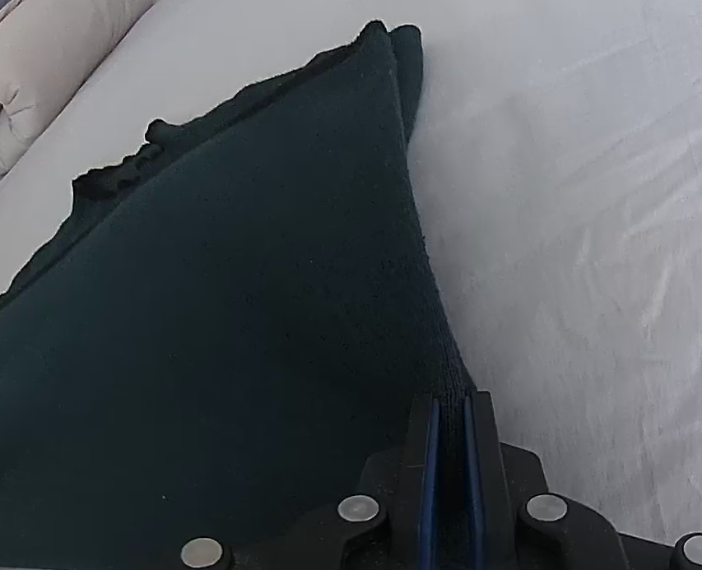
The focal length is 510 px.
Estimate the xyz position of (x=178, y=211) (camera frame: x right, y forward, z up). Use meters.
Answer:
(-0.084, 0.236, 0.035)

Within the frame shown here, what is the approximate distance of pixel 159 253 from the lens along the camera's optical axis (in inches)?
8.99

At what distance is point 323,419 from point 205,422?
0.05m

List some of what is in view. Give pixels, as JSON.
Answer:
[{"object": "rolled cream duvet", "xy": [18, 69]}]

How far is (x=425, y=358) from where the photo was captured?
0.453ft

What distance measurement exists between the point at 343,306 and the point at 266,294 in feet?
0.12

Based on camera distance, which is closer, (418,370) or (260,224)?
(418,370)

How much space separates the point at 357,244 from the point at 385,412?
0.191ft

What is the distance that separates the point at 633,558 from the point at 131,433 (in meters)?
0.19

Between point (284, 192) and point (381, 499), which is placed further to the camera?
point (284, 192)

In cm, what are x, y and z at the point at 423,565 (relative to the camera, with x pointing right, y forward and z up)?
(0.9, 6.7, -4.1)

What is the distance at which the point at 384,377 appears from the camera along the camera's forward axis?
143 millimetres

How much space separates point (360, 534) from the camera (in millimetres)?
71

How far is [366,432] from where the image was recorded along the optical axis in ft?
0.46

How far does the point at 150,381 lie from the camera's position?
0.647ft

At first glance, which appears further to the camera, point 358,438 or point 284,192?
point 284,192

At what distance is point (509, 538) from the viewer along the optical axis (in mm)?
69

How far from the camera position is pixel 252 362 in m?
0.17
